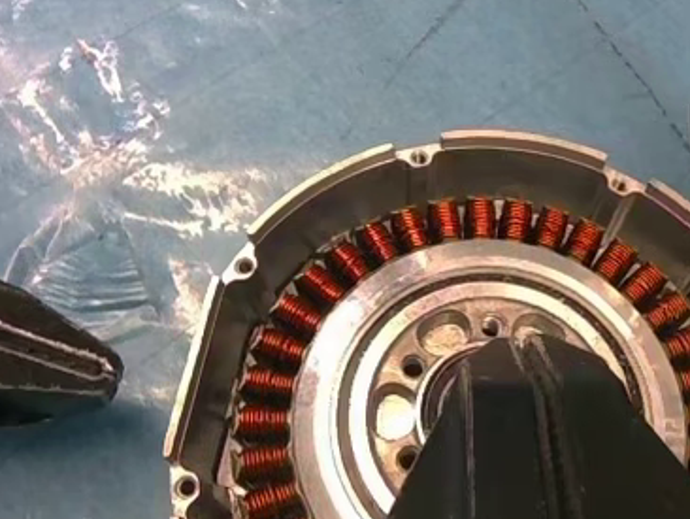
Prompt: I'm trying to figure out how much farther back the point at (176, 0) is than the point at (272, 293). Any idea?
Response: 6.3cm

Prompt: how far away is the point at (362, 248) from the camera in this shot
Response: 13.1cm

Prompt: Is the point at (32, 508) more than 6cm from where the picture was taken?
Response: yes

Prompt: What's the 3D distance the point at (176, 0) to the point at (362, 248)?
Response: 9.7cm

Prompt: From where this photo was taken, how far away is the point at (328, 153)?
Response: 17.0cm

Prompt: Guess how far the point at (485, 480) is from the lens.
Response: 6.6cm

